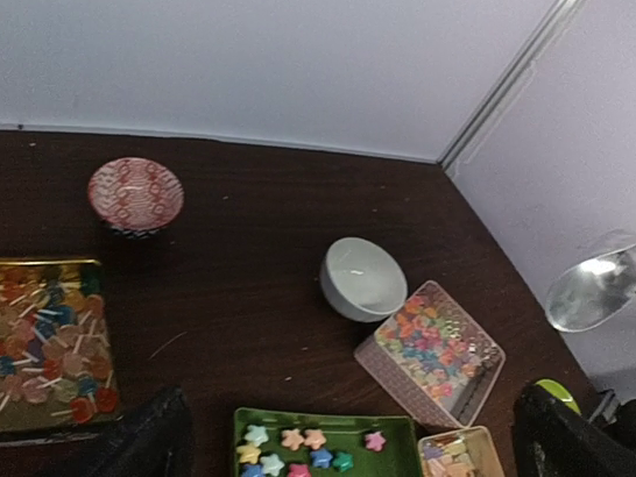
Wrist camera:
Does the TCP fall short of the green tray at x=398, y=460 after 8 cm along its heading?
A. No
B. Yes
B
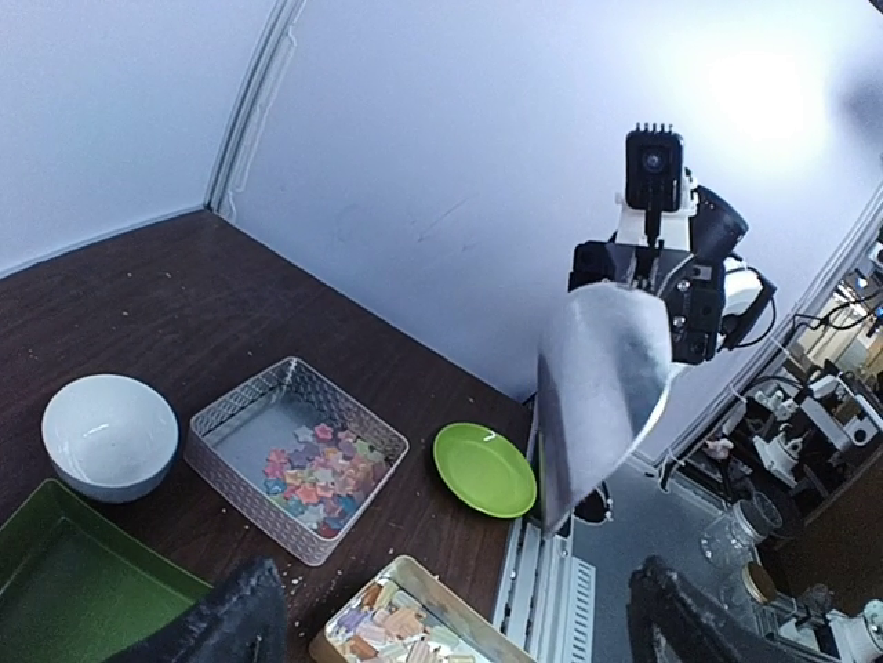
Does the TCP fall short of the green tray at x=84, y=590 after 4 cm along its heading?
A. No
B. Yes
B
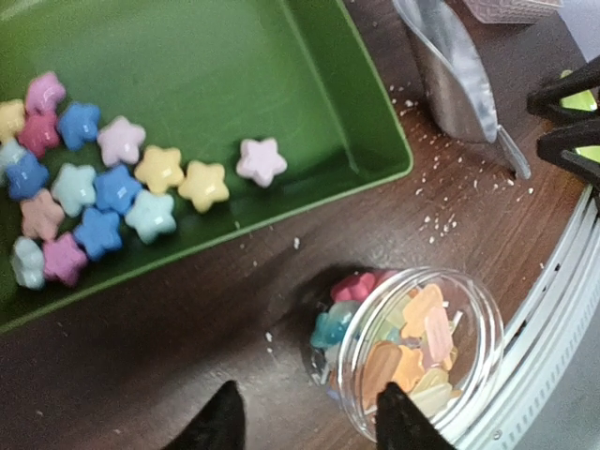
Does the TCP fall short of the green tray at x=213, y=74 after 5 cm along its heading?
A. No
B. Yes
B
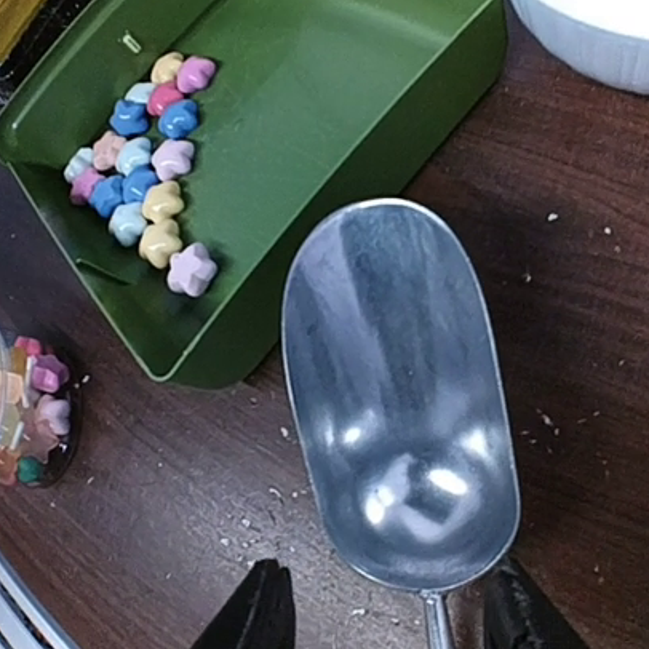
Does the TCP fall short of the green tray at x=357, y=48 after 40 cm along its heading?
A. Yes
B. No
B
